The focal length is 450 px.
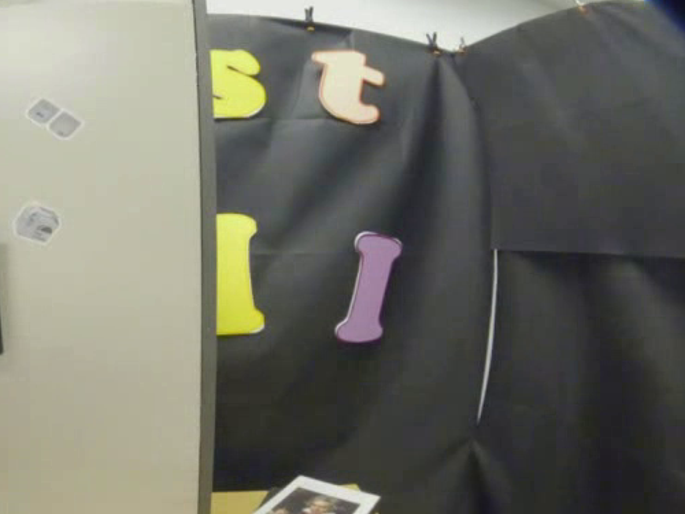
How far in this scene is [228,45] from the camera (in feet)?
3.480

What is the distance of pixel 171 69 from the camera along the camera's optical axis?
434mm

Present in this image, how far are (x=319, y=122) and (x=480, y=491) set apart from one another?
1196mm

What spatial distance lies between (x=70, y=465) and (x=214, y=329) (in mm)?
246

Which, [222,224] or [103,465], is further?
[222,224]

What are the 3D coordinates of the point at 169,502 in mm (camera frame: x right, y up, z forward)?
(-190, -334, 420)

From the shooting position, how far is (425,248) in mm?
1125

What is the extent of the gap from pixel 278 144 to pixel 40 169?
75.0 cm

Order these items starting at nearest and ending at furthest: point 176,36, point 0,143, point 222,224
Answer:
point 0,143, point 176,36, point 222,224

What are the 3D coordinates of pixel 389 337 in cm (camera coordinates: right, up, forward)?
(12.4, -22.1, 109.9)

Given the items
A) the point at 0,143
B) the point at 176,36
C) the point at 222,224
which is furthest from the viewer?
the point at 222,224

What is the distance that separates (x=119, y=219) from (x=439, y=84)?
1.079m

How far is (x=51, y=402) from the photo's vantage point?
35.6 cm

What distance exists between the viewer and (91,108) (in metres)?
0.385

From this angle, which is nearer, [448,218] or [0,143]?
[0,143]

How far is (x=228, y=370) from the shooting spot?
98.6cm

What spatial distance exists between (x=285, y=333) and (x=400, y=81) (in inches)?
33.36

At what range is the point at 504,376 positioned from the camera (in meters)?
1.082

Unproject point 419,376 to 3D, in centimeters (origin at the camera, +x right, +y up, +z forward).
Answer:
(21.7, -33.2, 111.4)

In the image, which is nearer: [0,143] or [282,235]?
[0,143]

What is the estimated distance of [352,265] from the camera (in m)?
1.081

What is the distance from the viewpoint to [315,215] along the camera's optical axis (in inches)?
42.12

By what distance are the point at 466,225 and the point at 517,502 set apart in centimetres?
81.0
